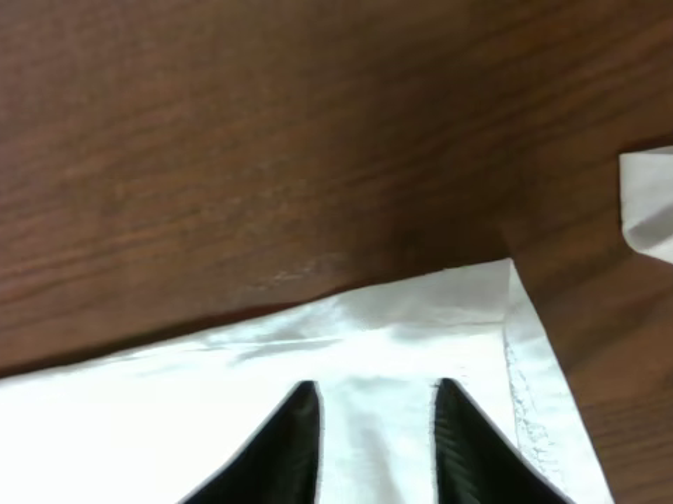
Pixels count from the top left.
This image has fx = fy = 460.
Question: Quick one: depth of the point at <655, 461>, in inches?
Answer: 5.4 inches

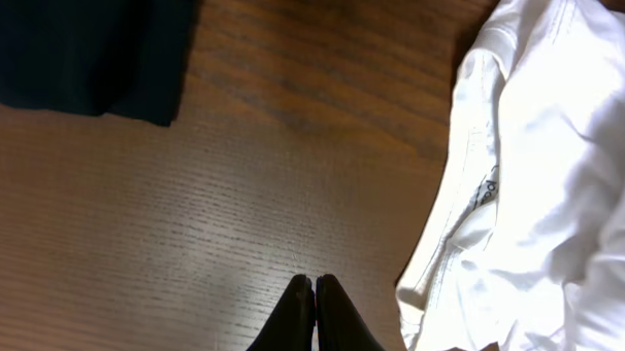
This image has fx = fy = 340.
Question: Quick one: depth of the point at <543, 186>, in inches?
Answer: 7.9 inches

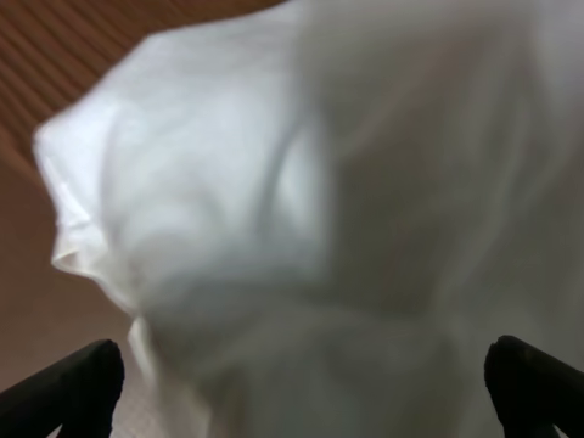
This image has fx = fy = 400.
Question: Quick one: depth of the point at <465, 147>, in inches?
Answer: 7.4 inches

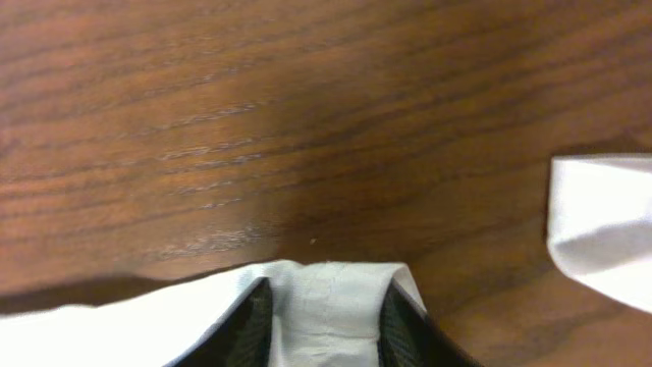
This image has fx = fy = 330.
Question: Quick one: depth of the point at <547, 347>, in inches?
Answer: 3.7 inches

